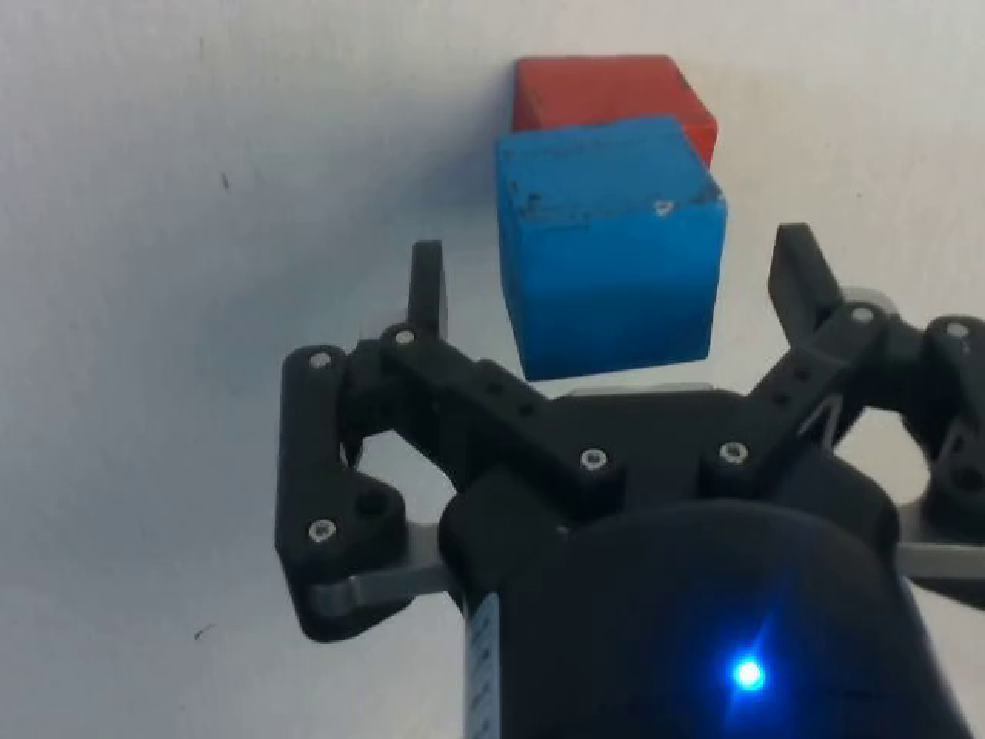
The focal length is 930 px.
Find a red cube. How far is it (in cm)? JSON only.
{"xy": [613, 99], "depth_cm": 27.2}
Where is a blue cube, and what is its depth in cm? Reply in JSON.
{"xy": [613, 239], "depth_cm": 20.2}
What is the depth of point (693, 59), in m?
0.300
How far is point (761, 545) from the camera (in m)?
0.116
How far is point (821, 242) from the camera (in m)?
0.355
